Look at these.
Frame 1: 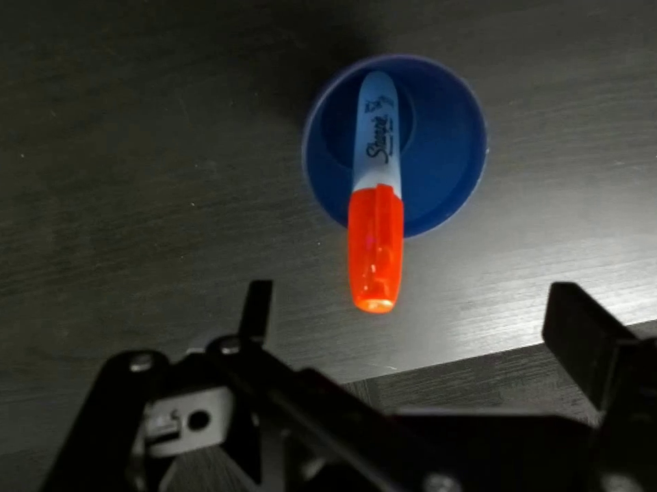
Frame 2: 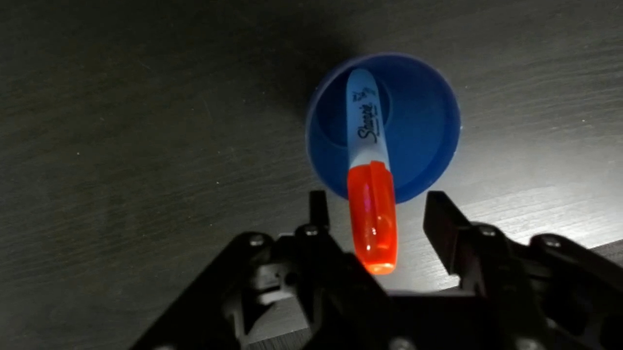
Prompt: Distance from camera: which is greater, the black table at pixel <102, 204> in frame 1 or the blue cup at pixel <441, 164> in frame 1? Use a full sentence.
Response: Comparing the black table at pixel <102, 204> in frame 1 with the blue cup at pixel <441, 164> in frame 1, the object at greater depth is the black table.

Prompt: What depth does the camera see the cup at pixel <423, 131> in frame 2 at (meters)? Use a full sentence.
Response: The cup at pixel <423, 131> in frame 2 is at a depth of 0.201 m.

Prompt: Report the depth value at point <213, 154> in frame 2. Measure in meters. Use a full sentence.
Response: Point <213, 154> in frame 2 appears at a camera distance of 0.250 m.

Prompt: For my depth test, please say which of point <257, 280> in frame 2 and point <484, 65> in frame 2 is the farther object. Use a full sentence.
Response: Of the pair point <257, 280> in frame 2 and point <484, 65> in frame 2, the one farther out is point <484, 65> in frame 2.

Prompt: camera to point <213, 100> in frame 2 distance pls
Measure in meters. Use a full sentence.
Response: The depth of point <213, 100> in frame 2 is 0.238 m.

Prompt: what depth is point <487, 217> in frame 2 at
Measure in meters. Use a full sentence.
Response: The camera sees point <487, 217> in frame 2 at a depth of 0.284 m.

